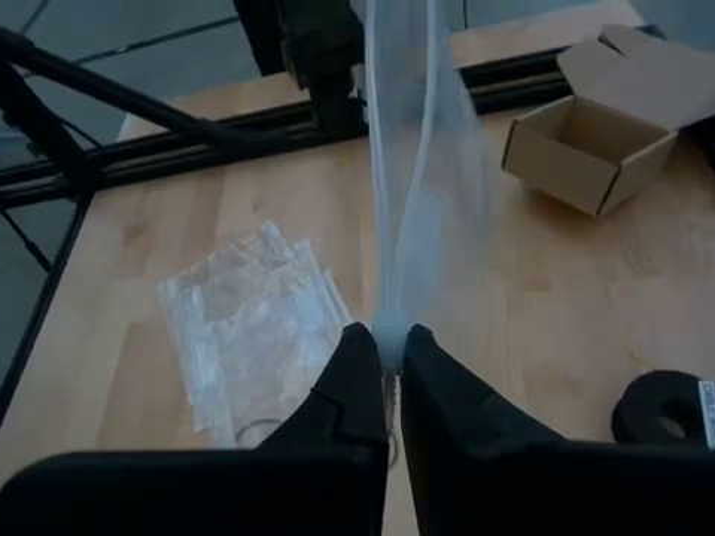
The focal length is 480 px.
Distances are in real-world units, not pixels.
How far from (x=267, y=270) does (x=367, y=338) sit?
1.379 feet

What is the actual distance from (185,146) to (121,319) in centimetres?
25.8

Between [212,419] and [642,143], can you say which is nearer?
[212,419]

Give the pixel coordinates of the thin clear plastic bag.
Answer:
(411,179)

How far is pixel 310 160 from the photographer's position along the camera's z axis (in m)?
0.596

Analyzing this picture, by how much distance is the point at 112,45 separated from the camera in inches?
98.41

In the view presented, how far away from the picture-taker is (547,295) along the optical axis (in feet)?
1.406

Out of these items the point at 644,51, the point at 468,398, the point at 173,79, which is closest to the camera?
the point at 468,398

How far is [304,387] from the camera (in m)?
0.423

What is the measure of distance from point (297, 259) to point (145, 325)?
176 mm

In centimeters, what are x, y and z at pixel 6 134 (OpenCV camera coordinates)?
(-152.9, -58.1, 202.1)

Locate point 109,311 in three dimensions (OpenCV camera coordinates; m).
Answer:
(-0.276, 0.049, 0.522)

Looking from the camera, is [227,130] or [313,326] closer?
[313,326]

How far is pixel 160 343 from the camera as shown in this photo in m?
0.484

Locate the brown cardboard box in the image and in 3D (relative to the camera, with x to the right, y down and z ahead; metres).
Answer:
(602,125), at (0.238, -0.139, 0.478)

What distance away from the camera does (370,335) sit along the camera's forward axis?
0.099m

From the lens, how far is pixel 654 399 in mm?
332

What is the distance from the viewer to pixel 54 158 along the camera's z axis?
61.0cm

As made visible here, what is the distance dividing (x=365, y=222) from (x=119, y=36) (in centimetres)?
270.5
